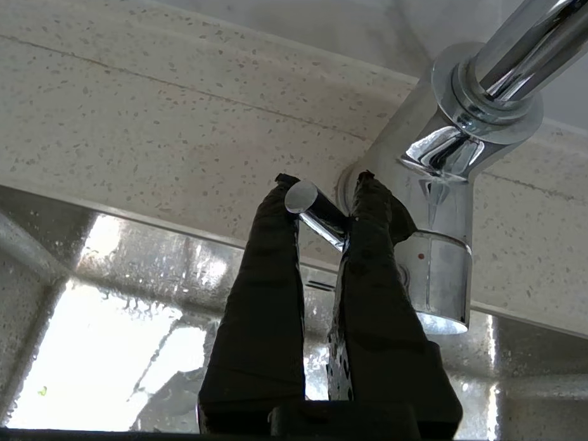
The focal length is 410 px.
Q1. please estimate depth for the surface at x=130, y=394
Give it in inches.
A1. 15.0 in

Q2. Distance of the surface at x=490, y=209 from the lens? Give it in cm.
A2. 28.8 cm

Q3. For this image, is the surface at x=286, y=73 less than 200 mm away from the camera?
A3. no

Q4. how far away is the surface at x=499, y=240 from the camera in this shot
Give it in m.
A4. 0.276 m

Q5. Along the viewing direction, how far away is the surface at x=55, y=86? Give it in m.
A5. 0.243 m

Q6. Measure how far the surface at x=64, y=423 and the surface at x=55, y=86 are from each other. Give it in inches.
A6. 11.7 in

